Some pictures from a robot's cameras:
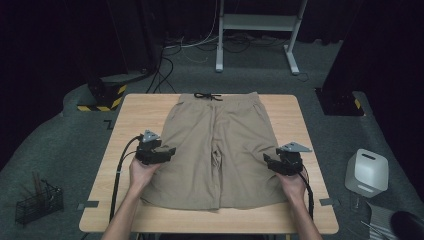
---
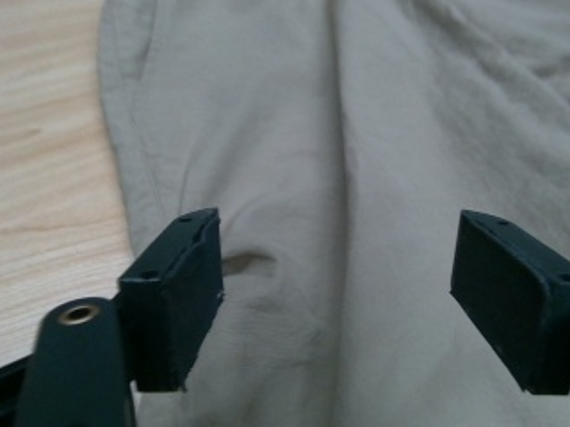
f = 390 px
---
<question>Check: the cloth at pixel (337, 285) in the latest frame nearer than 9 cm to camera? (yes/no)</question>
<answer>no</answer>
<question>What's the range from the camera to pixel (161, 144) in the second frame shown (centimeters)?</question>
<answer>20.9 cm</answer>
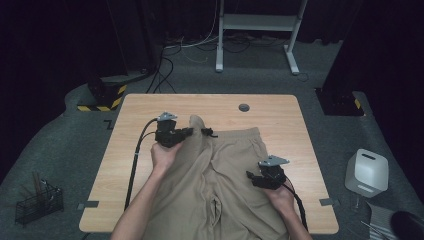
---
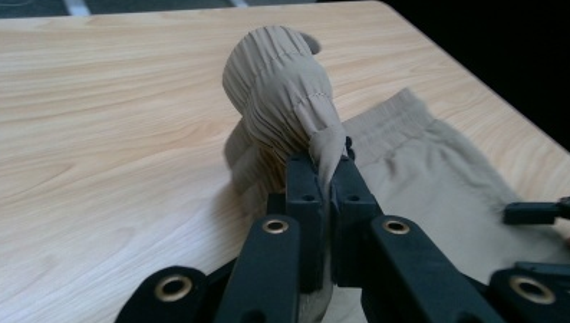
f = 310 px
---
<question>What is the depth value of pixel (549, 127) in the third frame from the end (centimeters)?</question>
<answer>22.2 cm</answer>
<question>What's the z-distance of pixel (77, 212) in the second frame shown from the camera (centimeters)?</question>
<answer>18.5 cm</answer>
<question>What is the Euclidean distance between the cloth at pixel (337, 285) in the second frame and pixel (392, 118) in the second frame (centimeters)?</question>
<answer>11.3 cm</answer>
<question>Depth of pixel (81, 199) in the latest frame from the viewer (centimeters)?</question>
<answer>20.2 cm</answer>
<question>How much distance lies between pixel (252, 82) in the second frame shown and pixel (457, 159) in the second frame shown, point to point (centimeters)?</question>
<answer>12.9 cm</answer>
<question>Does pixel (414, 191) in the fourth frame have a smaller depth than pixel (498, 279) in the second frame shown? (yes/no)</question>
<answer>no</answer>
